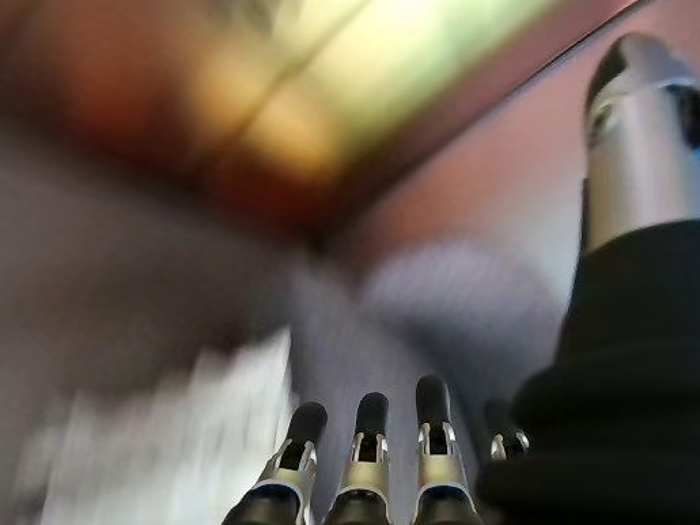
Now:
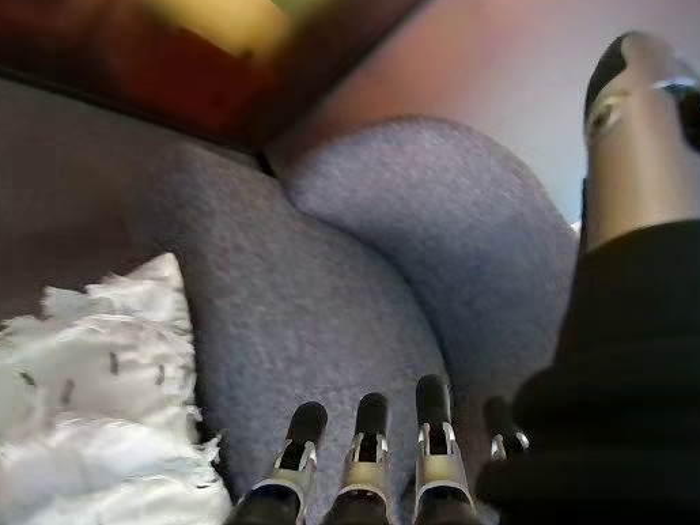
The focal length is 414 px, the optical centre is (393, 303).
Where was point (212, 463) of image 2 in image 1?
hidden
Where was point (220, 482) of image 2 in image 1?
hidden
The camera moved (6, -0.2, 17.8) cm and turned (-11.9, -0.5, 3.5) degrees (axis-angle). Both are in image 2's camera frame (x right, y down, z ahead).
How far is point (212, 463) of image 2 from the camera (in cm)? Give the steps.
In image 1: hidden, so can't triangulate
Depth ≈ 43.8 cm
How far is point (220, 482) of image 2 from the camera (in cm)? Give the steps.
In image 1: hidden, so can't triangulate
Depth ≈ 42.6 cm
